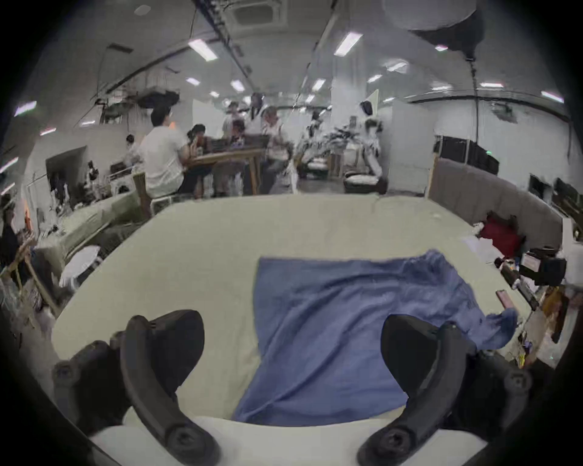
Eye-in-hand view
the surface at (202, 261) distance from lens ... 50.0 cm
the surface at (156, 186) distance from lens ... 123.8 cm
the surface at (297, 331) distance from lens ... 30.6 cm
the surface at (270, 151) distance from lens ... 217.6 cm
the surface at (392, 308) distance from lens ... 32.9 cm
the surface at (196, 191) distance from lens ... 176.7 cm
